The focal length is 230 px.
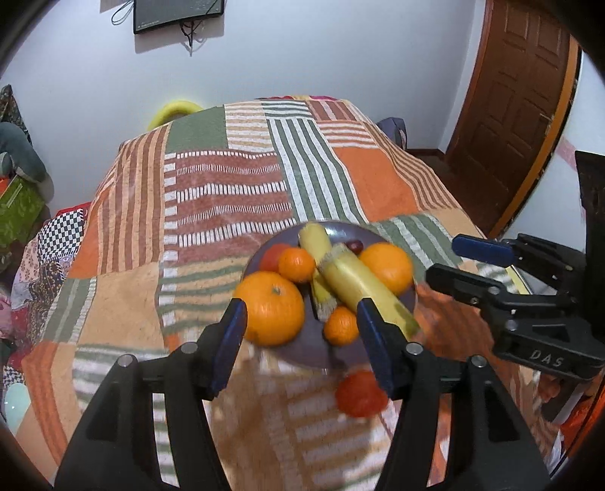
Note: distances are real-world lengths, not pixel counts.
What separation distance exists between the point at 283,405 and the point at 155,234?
0.881ft

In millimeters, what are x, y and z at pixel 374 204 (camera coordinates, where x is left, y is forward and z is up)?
(-114, 360, 64)

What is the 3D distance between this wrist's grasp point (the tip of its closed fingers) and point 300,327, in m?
0.076

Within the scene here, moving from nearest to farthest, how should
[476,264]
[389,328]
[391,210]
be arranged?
[389,328]
[476,264]
[391,210]

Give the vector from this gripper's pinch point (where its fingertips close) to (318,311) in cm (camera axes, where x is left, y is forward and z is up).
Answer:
(-1.4, 8.5, -2.9)

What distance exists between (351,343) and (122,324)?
0.855 feet

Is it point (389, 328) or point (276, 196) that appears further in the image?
point (276, 196)

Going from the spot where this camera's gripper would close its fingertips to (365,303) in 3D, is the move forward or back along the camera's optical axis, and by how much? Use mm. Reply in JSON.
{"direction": "back", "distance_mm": 20}

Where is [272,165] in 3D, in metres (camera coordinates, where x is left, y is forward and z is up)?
(0.051, 0.369, 0.130)

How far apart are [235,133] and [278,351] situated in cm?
37.1

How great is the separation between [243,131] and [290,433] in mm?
459

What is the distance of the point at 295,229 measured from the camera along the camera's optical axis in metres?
0.296

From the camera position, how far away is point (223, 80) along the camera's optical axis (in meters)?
0.854

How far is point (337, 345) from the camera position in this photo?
0.209 m

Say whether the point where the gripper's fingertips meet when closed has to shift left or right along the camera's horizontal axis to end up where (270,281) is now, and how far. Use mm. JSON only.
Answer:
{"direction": "left", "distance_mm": 28}

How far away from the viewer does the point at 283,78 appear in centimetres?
96.4

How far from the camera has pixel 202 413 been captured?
0.162 feet

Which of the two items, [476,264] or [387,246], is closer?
[387,246]

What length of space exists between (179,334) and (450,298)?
12.30 inches

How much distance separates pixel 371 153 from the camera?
42.7 cm

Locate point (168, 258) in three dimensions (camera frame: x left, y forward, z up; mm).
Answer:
(176, 268, -19)

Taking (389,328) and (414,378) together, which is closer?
(414,378)

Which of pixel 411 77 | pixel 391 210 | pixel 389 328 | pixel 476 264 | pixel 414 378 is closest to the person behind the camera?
pixel 414 378

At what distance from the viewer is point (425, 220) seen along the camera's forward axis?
1.094 feet

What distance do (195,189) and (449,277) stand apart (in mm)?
327

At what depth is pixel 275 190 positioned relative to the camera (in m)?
0.351

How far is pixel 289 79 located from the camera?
3.199ft
